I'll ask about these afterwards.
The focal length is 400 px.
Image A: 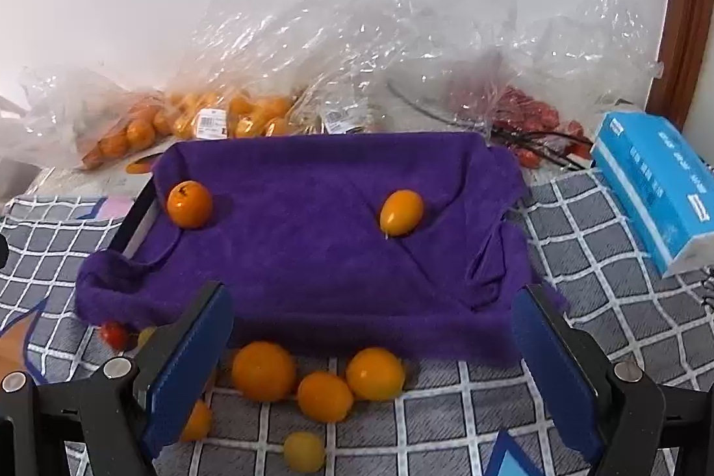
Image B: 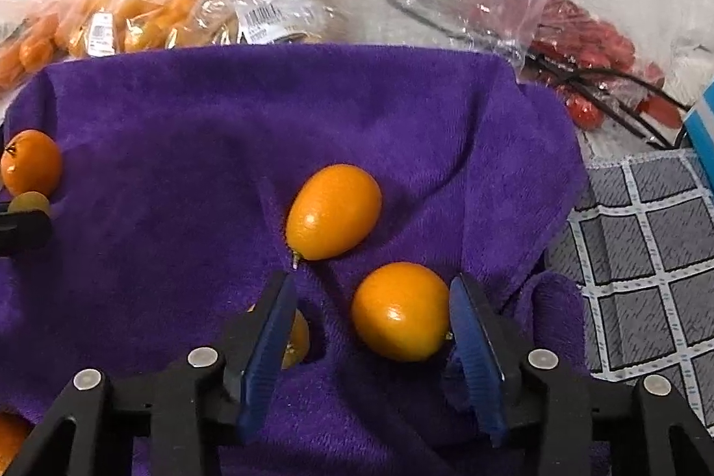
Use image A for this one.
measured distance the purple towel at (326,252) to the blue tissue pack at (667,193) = 279 millimeters
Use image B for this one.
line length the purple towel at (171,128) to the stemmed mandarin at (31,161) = 90 millimeters
